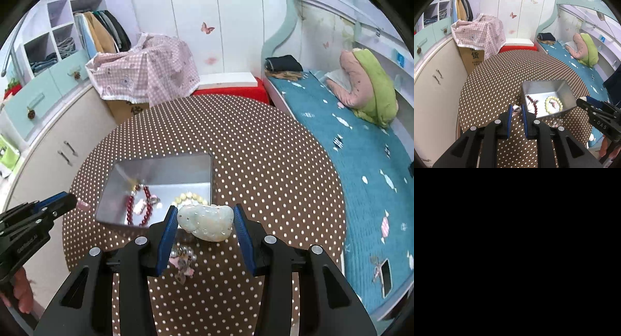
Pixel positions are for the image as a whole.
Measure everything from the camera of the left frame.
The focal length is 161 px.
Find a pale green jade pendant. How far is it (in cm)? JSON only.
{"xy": [206, 222], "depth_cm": 11.4}
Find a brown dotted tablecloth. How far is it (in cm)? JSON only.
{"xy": [272, 165], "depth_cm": 25.0}
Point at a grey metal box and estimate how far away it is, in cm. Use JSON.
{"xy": [160, 165], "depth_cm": 21.6}
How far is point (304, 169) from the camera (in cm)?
23.4
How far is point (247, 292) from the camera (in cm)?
14.5
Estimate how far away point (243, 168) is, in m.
0.256
